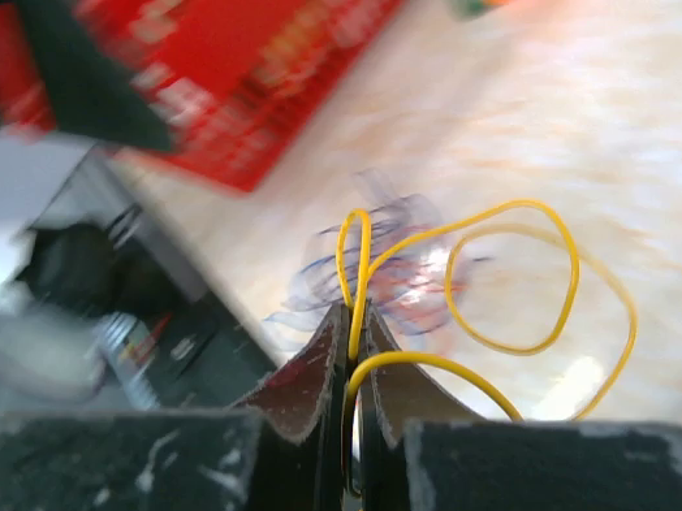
3D distance between pixel (x=380, y=251) and pixel (x=160, y=340): 26.5cm
3D distance between pixel (x=154, y=216) and pixel (x=310, y=57): 28.6cm
3D distance between pixel (x=159, y=0) and pixel (x=443, y=173): 25.5cm
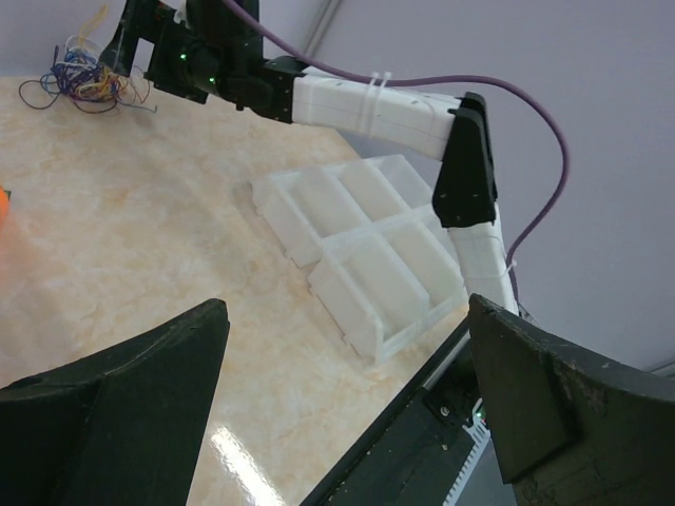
3D distance between pixel (x=558, y=58) and pixel (x=496, y=47): 11.3cm
3D distance between pixel (x=569, y=325) and pixel (x=375, y=430): 53.4cm
3D distance between pixel (x=451, y=250) and pixel (x=399, y=385): 32.8cm
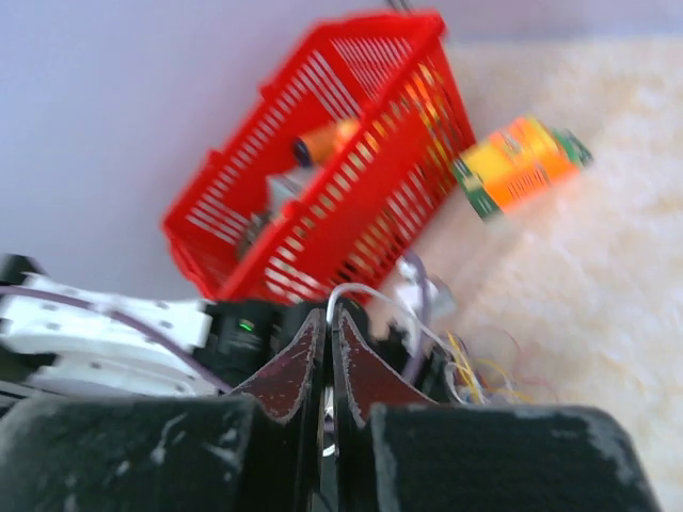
3D distance between pixel (x=560, y=40) and pixel (x=58, y=171): 83.7cm
3D distance between pixel (x=530, y=330) and pixel (x=602, y=92): 36.7cm
3D distance between pixel (x=28, y=16) and pixel (x=634, y=21): 85.0cm
